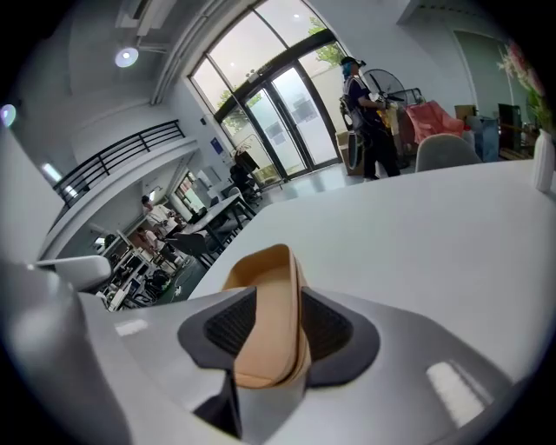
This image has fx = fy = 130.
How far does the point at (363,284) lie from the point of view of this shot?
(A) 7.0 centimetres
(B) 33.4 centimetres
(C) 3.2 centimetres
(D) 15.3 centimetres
(D) 15.3 centimetres
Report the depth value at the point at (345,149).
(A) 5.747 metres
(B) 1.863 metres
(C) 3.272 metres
(B) 1.863 metres
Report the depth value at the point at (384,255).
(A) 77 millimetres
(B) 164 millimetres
(B) 164 millimetres
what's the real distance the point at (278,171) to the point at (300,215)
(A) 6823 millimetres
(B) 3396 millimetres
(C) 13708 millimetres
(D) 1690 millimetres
(B) 3396 millimetres
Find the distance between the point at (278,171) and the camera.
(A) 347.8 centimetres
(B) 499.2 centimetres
(A) 347.8 centimetres
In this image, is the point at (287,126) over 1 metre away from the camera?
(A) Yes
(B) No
(A) Yes
